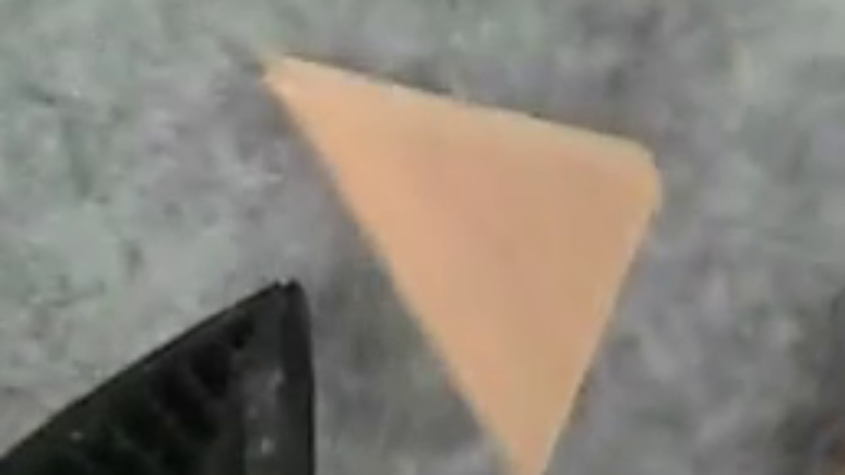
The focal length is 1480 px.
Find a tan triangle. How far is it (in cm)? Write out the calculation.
Location: (506, 221)
Edge pixels: (393, 279), (621, 137)
Size in the image = √((621 - 393)² + (279 - 137)²) = 269 px
True size ≈ 2.6 cm
Depth = focal length · true size / size in the image = 1480 · 2.6 / 269 = 14.3 cm
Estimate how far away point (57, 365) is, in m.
0.144
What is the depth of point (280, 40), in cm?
13.4
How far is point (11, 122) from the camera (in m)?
0.134
